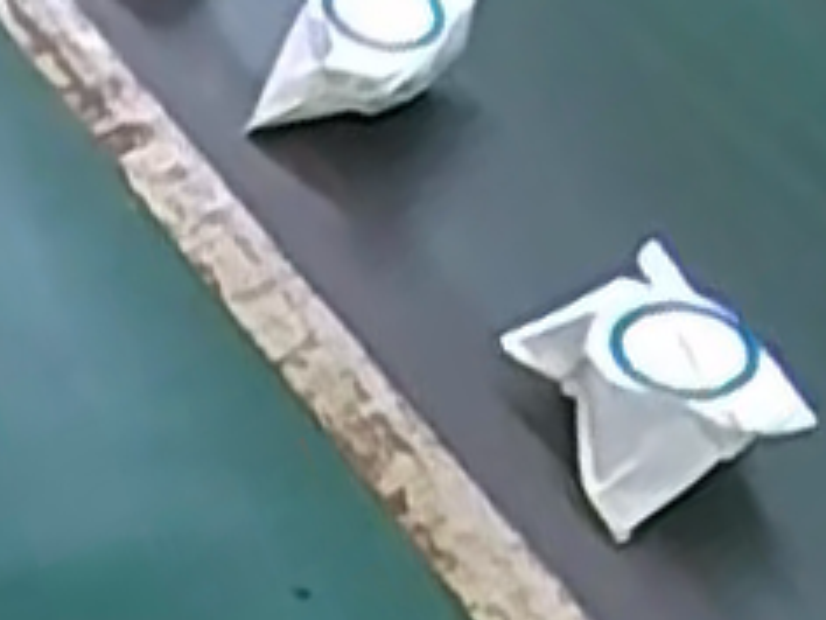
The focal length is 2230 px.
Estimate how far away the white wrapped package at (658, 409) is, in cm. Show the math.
Opposite edges: (590, 290), (704, 478)
Real size ≈ 8.3 cm
Size in the image = √((704 - 590)² + (478 - 290)²) = 220 px
Distance from the camera = focal length × real size / size in the image = 2230 × 8.3 / 220 = 84.1 cm
